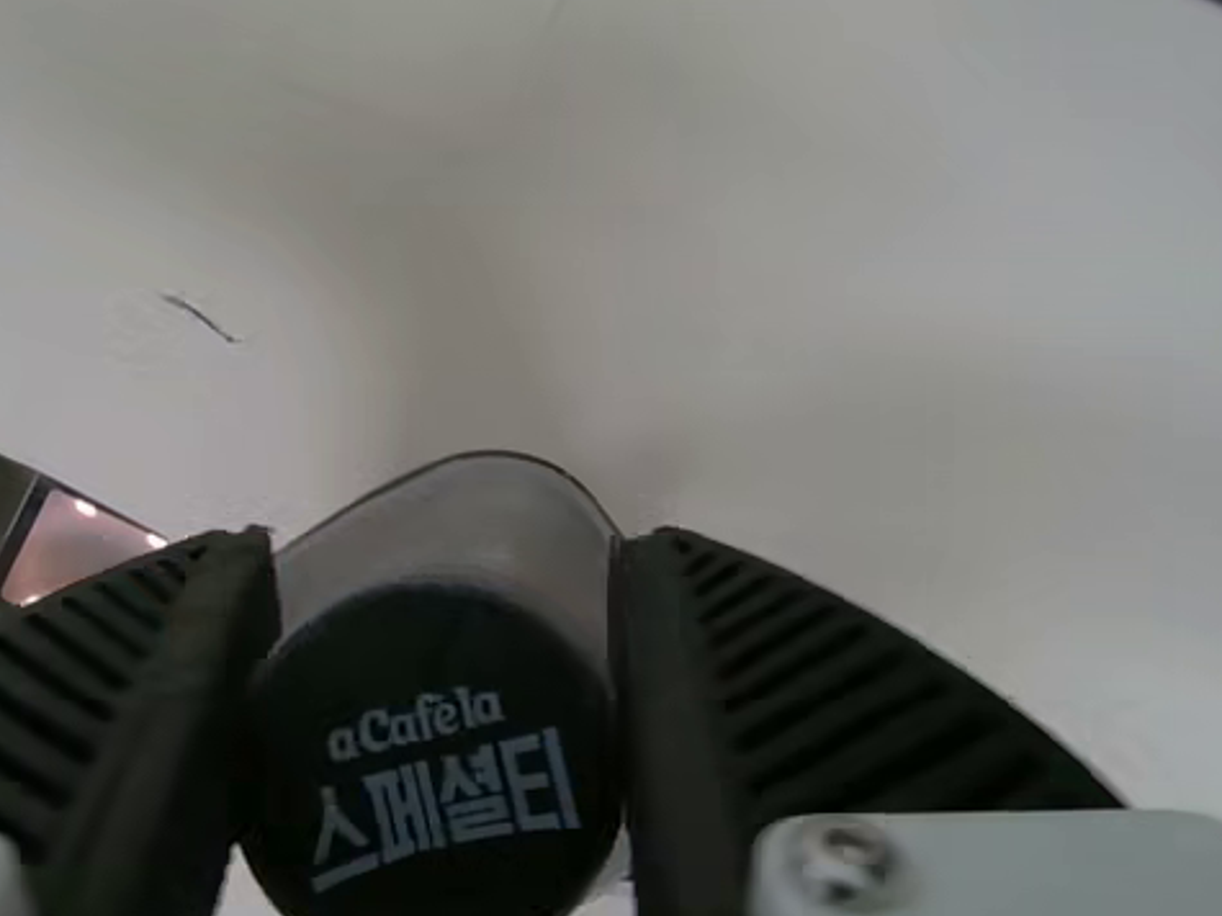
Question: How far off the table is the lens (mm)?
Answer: 261mm

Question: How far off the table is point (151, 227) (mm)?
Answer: 0mm

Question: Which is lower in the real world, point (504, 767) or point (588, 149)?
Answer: point (588, 149)

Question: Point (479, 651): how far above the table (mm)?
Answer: 164mm

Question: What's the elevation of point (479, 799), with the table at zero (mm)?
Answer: 163mm

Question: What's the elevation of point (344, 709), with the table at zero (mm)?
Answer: 162mm

